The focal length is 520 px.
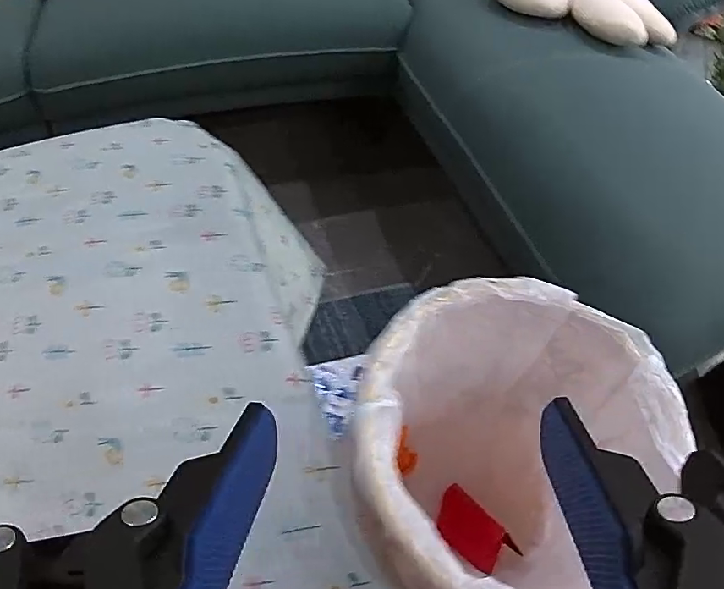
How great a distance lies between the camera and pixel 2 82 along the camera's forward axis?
65.8 cm

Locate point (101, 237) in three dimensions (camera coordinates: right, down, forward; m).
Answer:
(-0.209, -0.043, 0.380)

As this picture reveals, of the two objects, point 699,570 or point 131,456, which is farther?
point 131,456

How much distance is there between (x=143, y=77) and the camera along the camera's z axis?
2.495 feet

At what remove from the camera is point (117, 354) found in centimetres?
32.4

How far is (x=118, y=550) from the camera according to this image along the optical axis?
2.85 inches

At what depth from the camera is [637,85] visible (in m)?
0.77

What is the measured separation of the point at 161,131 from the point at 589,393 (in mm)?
464

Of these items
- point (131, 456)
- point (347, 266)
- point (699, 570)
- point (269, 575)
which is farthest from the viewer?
point (347, 266)

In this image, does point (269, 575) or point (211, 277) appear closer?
point (269, 575)

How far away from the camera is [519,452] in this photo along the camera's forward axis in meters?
0.48

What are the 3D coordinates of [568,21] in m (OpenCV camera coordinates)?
(0.397, -0.533, 0.860)

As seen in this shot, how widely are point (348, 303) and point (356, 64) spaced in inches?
17.65

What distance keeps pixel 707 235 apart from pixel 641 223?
122mm

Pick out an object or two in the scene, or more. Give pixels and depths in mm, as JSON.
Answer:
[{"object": "teal sofa", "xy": [235, 35], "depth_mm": 789}]

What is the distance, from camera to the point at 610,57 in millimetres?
805

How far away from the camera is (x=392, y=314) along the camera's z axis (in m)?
0.93

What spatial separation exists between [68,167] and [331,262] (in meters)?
0.61
